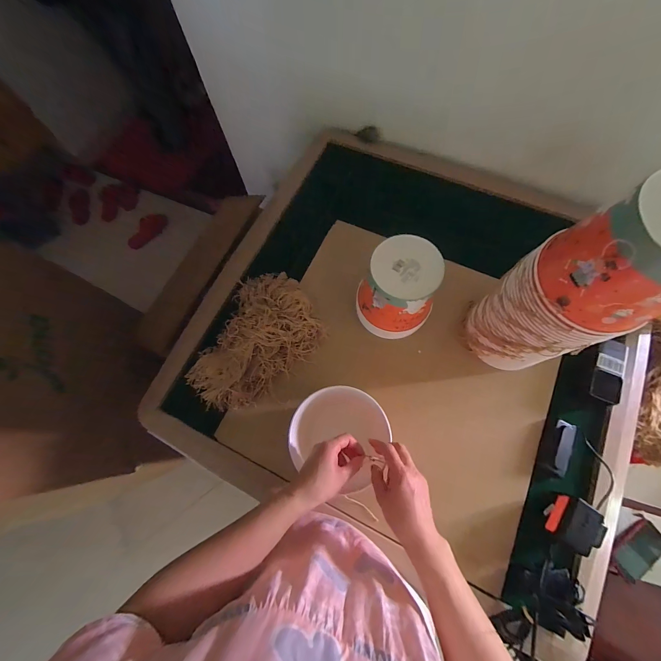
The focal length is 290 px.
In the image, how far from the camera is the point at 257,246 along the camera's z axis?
71.9cm

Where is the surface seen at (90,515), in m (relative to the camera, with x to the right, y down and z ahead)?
(-0.887, 0.684, 1.083)

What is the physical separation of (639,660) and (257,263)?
134.0 centimetres

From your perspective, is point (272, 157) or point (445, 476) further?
point (272, 157)

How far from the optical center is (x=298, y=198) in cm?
75.3

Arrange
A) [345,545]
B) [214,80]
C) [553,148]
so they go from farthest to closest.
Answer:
[214,80] → [553,148] → [345,545]

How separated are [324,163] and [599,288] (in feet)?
2.26

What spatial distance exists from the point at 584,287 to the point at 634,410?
439 mm

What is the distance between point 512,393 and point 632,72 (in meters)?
0.70

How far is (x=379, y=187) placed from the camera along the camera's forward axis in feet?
2.78

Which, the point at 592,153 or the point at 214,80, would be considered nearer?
the point at 592,153

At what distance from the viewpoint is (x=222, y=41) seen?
2.836 ft

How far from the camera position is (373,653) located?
0.25 meters

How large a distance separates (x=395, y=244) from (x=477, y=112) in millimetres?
510

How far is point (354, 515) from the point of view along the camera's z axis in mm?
546

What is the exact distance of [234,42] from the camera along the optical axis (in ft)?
2.89

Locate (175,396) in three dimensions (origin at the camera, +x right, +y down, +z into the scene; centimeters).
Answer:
(-32.7, 13.9, 61.8)

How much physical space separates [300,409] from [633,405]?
667 mm

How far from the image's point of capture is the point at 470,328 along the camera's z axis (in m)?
0.62

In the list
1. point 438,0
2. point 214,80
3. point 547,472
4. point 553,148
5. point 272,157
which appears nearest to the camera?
point 547,472

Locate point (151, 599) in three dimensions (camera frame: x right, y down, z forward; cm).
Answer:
(-18.8, 28.2, 30.7)

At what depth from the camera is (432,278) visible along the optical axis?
1.655 feet

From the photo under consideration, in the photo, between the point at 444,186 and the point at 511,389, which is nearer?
the point at 511,389
